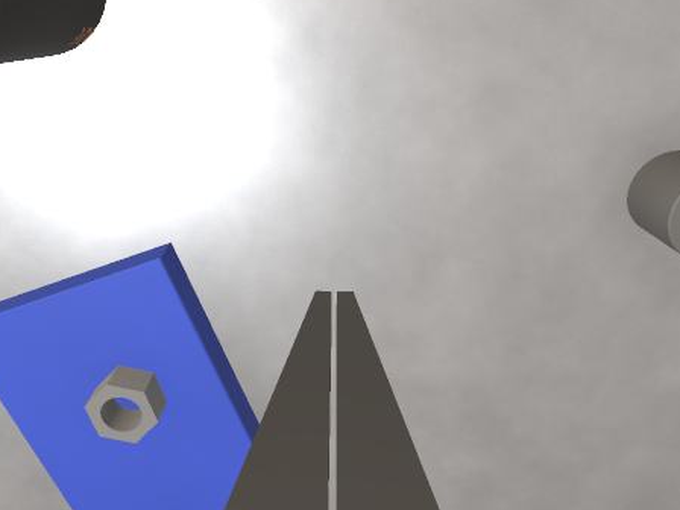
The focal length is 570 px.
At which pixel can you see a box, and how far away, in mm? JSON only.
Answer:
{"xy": [66, 366], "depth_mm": 298}

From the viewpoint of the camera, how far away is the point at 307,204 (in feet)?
0.949

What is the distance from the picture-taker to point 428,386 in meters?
0.334

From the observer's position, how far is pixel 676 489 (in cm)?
36.7

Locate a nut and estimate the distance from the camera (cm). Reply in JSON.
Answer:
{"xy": [120, 416], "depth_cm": 30.3}

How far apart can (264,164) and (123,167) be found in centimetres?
7.0

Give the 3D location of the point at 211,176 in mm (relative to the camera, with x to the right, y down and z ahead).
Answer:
(-64, -39, 283)

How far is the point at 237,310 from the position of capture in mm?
312

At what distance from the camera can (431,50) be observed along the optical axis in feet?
0.858

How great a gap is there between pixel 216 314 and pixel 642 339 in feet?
0.772

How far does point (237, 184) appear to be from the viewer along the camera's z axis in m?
0.284

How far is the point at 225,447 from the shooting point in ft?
1.051

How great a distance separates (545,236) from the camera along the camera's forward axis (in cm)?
29.9

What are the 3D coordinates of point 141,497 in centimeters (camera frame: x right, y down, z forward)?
(-11.3, 13.8, 33.3)
